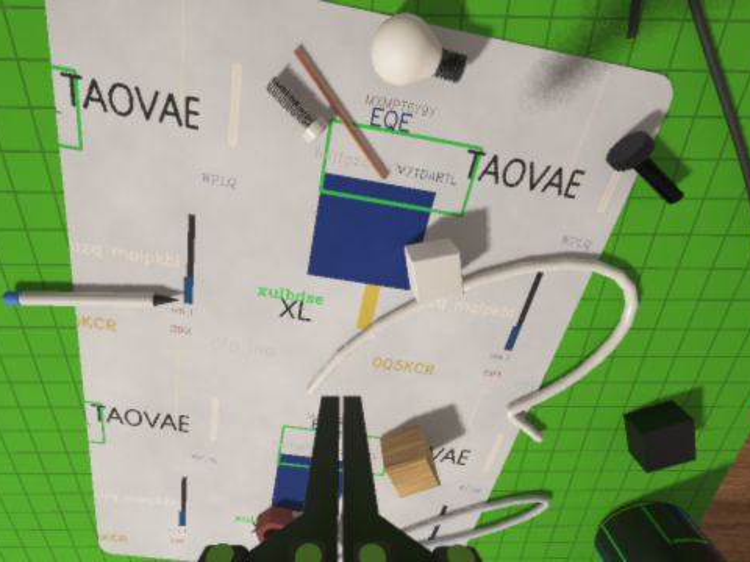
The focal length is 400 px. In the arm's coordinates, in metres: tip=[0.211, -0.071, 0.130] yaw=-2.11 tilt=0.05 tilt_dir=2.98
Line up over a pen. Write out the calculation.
Pen: at (85, 298)
Going straight down, the gripper lands at: (337, 260)
Gap right in the picture ≈ -0.140 m
Gap up in the picture ≈ -0.020 m
Picture right, in the arm's axes = (cos(yaw), sin(yaw)) = (cos(-2.11), sin(-2.11)) = (-0.513, -0.858)
Picture up, in the arm's axes = (-sin(yaw), cos(yaw)) = (0.858, -0.513)
Move = gap right · picture right + gap up · picture up = -0.140 · (-0.513, -0.858) + (-0.020) · (0.858, -0.513) = (0.055, 0.130) m
Target = tip + move = (0.211, -0.071) + (0.055, 0.130) = (0.266, 0.059) m
Distance to move = √(0.055² + 0.130²) = 0.141 m
Lined up already (within 0.02 m)? 0.141 ≥ 0.02, so no
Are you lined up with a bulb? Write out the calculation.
Bulb: at (413, 53)
Going straight down, the gripper lands at: (337, 260)
Gap right in the picture ≈ 0.030 m
Gap up in the picture ≈ 0.100 m
Picture right, in the arm's axes = (cos(yaw), sin(yaw)) = (cos(-2.11), sin(-2.11)) = (-0.513, -0.858)
Picture up, in the arm's axes = (-sin(yaw), cos(yaw)) = (0.858, -0.513)
Move = gap right · picture right + gap up · picture up = 0.030 · (-0.513, -0.858) + 0.100 · (0.858, -0.513) = (0.070, -0.077) m
Target = tip + move = (0.211, -0.071) + (0.070, -0.077) = (0.281, -0.148) m
Distance to move = √(0.070² + (-0.077)²) = 0.104 m
Lined up (within 0.02 m)? 0.104 ≥ 0.02, so no
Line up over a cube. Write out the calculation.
Cube: at (435, 270)
Going straight down, the gripper lands at: (337, 260)
Gap right in the picture ≈ 0.049 m
Gap up in the picture ≈ 0.005 m, after correcting for the viewing angle (in raw pixels, the point is below the landing spot)
Picture right, in the arm's axes = (cos(yaw), sin(yaw)) = (cos(-2.11), sin(-2.11)) = (-0.513, -0.858)
Picture up, in the arm's axes = (-sin(yaw), cos(yaw)) = (0.858, -0.513)
Move = gap right · picture right + gap up · picture up = 0.049 · (-0.513, -0.858) + 0.005 · (0.858, -0.513) = (-0.021, -0.045) m
Target = tip + move = (0.211, -0.071) + (-0.021, -0.045) = (0.190, -0.116) m
Distance to move = √((-0.021)² + (-0.045)²) = 0.050 m
Lined up already (within 0.02 m)? 0.050 ≥ 0.02, so no
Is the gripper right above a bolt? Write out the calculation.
Bolt: at (296, 110)
Going straight down, the gripper lands at: (337, 260)
Gap right in the picture ≈ -0.019 m
Gap up in the picture ≈ 0.078 m
Picture right, in the arm's axes = (cos(yaw), sin(yaw)) = (cos(-2.11), sin(-2.11)) = (-0.513, -0.858)
Picture up, in the arm's axes = (-sin(yaw), cos(yaw)) = (0.858, -0.513)
Move = gap right · picture right + gap up · picture up = -0.019 · (-0.513, -0.858) + 0.078 · (0.858, -0.513) = (0.077, -0.024) m
Target = tip + move = (0.211, -0.071) + (0.077, -0.024) = (0.288, -0.095) m
Distance to move = √(0.077² + (-0.024)²) = 0.081 m
Lined up (within 0.02 m)? 0.081 ≥ 0.02, so no
